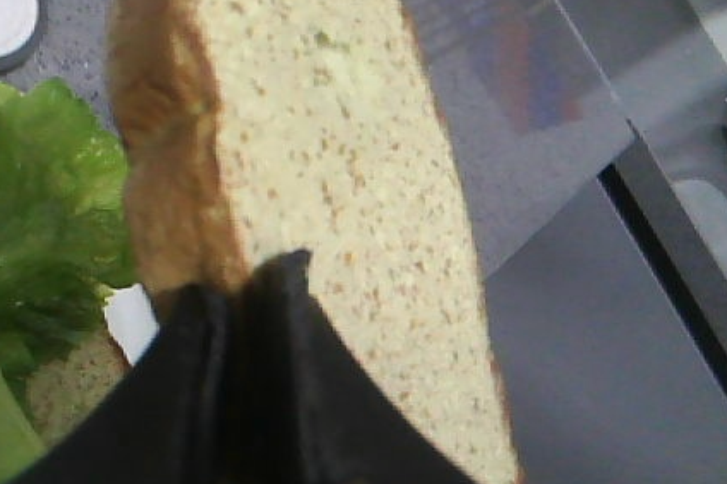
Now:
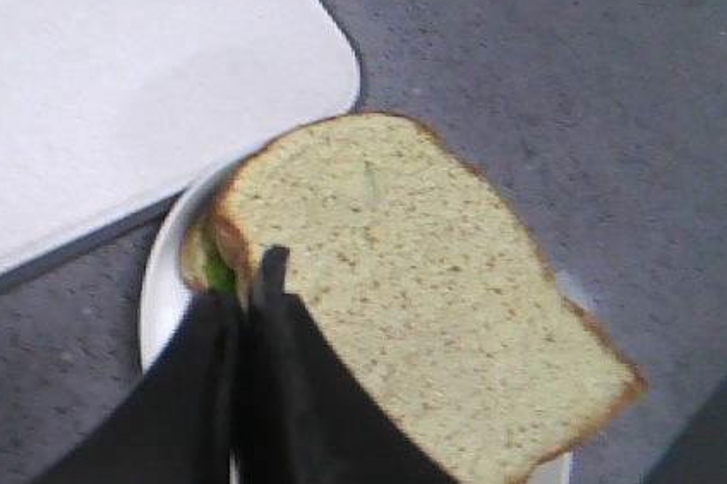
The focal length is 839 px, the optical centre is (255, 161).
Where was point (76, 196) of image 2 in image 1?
out of view
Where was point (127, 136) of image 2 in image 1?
out of view
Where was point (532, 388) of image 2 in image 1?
hidden
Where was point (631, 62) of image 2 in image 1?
hidden
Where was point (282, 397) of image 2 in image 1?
on the gripper
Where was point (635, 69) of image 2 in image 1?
hidden
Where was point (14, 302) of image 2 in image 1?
out of view
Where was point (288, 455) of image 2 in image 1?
on the gripper
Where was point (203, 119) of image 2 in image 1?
out of view
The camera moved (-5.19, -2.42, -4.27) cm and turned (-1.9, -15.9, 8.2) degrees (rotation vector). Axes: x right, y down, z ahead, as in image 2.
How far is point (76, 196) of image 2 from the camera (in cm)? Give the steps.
Match in image 1: out of view, so can't triangulate
Depth ~ 32.1 cm
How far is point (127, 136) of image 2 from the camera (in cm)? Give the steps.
Match in image 1: out of view, so can't triangulate
Depth ~ 34.5 cm
